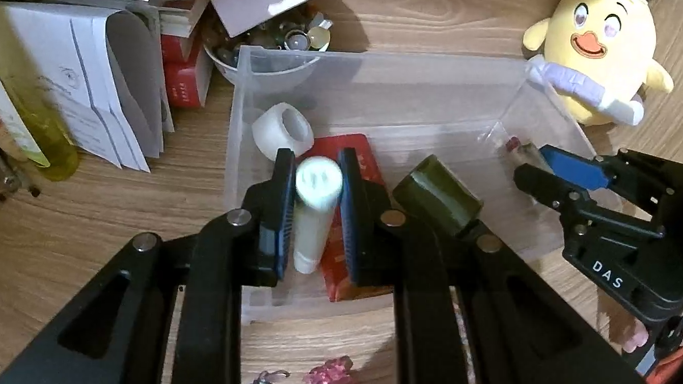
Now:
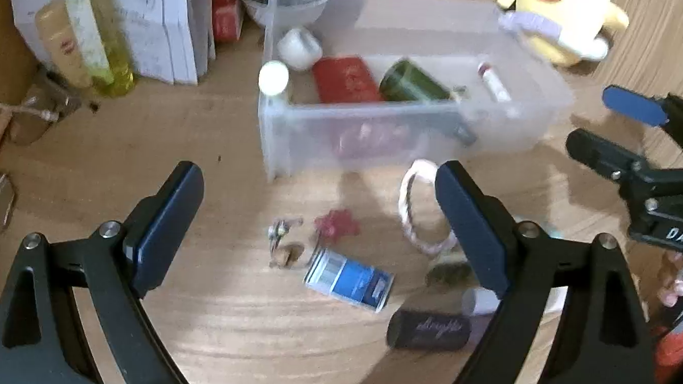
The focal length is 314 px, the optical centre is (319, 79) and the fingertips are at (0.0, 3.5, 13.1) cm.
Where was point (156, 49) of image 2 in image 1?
[93, 130]
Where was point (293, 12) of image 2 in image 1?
[273, 77]
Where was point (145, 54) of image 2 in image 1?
[84, 132]
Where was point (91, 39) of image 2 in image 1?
[13, 121]
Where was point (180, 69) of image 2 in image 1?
[125, 154]
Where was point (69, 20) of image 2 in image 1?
out of view
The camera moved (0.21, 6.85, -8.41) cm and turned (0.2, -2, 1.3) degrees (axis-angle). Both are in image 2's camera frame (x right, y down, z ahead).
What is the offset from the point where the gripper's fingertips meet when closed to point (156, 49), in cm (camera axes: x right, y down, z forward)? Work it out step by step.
Same point in image 1: (93, 130)
Lens distortion: too large to triangulate
Depth: about 26.8 cm
Right of the camera: about -15.5 cm
Down from the camera: about -2.8 cm
From the fingertips = (right, down, depth) - fingertips = (-15.5, -2.8, 26.8) - (0.0, 3.5, 13.1) = (-15.5, -6.3, 13.7) cm
If I closed now, would that point be between the fingertips? no
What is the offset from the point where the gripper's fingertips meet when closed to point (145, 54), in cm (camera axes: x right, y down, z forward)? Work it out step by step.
Same point in image 1: (84, 132)
Lens distortion: too large to triangulate
Depth: about 27.3 cm
Right of the camera: about -17.0 cm
Down from the camera: about -2.5 cm
From the fingertips = (right, down, depth) - fingertips = (-17.0, -2.5, 27.3) - (0.0, 3.5, 13.1) = (-17.0, -6.0, 14.2) cm
If I closed now, would that point be between the fingertips? no
